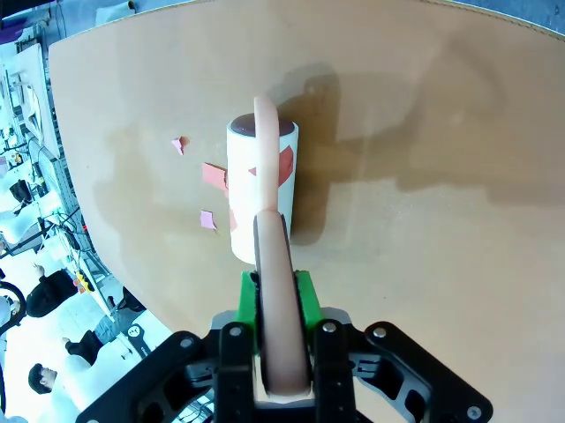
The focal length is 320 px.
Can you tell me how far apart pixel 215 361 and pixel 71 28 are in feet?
11.11

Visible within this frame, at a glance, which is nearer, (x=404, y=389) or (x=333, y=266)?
(x=404, y=389)

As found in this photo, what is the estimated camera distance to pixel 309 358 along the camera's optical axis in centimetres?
11.3

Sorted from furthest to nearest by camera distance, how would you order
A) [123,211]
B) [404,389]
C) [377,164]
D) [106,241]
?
[106,241] > [123,211] > [377,164] > [404,389]

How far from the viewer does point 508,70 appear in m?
0.12

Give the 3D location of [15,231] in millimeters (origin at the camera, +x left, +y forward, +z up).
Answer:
(1411, 1264, -66)

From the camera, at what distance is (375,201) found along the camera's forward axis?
0.20m

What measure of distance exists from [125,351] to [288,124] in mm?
815

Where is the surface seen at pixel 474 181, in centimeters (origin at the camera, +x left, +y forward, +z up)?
(-10.7, 15.5, 2.1)

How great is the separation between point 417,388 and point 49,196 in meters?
1.89

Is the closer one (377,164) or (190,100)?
(377,164)

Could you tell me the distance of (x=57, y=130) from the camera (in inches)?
47.76

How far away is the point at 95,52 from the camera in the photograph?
34.6 centimetres

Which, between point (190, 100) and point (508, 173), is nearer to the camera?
point (508, 173)

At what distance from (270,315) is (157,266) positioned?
43.7cm

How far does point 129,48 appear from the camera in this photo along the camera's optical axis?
294 mm

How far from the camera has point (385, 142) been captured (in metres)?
0.18

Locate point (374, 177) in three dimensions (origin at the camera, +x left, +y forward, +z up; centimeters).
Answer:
(-5.8, 19.5, 2.6)

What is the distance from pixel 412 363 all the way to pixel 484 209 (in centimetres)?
11.1

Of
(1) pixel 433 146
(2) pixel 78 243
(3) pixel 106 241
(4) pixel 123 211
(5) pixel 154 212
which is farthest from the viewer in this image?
(2) pixel 78 243

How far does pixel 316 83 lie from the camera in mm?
188

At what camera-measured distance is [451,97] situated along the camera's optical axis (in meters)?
0.14

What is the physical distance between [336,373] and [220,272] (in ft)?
0.98
